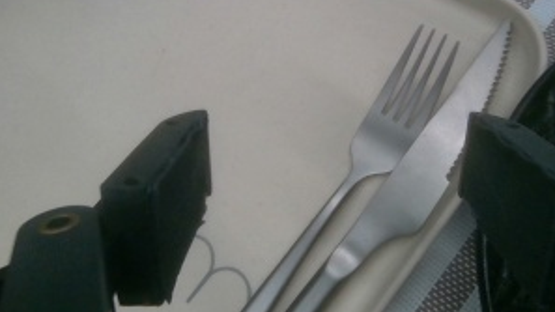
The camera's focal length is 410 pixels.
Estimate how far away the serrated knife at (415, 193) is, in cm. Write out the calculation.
Real size ≈ 2.0 cm
Edge pixels: (390, 175), (434, 207)
Apparent size = √((434 − 390)² + (207 − 175)²) = 54 px
Depth = focal length × real size ÷ apparent size = 410 × 2.0 ÷ 54 = 15.2 cm
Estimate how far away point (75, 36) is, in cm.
24.3
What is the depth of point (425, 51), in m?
0.186
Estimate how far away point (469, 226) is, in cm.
15.5
